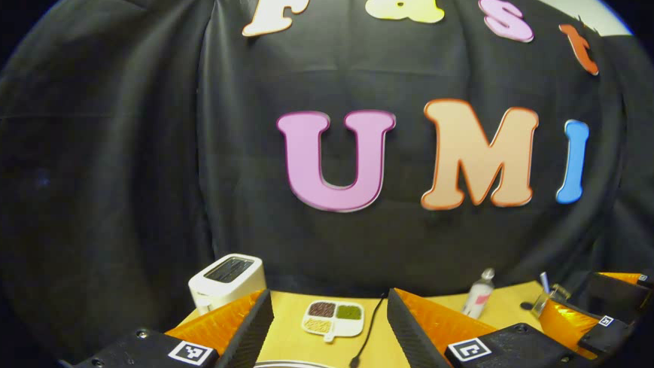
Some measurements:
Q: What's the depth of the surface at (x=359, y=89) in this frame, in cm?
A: 58.4 cm
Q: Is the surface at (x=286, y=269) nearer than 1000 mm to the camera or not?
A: Yes
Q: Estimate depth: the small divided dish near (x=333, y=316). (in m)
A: 0.548 m
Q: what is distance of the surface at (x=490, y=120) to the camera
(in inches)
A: 20.0 in
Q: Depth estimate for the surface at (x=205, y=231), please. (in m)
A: 0.722 m
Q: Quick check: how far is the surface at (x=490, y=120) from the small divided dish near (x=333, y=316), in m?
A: 0.721 m
